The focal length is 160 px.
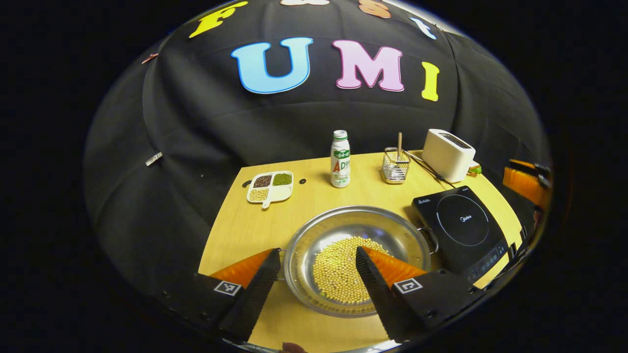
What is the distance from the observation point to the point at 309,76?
49.4 cm

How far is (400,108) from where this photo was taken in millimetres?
617

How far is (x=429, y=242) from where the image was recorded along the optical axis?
281mm

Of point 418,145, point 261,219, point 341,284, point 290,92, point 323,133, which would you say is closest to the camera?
point 341,284

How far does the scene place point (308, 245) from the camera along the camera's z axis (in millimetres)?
322

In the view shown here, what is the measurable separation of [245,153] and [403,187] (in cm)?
66.6

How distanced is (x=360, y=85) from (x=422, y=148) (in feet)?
1.903

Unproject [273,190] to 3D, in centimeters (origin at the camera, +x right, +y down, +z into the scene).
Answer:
(-13.7, 4.3, 51.6)

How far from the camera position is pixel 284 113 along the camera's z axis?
583 millimetres

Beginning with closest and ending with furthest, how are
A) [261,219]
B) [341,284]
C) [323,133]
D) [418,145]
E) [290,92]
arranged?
[341,284]
[261,219]
[290,92]
[323,133]
[418,145]

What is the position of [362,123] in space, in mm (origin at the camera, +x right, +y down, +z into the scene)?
(230, -296, 663)

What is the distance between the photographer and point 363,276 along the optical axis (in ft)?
0.347

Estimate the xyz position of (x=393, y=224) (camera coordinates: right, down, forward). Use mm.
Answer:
(180, 114, 307)

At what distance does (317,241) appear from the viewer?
33.6 cm

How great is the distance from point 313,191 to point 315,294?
0.357 meters

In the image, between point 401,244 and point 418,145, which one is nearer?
point 401,244

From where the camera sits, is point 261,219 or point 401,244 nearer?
point 401,244

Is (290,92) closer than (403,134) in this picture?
Yes

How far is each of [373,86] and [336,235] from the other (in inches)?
26.98

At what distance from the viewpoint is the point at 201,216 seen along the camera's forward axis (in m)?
0.712

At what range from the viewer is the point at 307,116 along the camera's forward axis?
0.610m

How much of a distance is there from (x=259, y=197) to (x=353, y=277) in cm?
39.0

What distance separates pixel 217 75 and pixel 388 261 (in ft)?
2.501
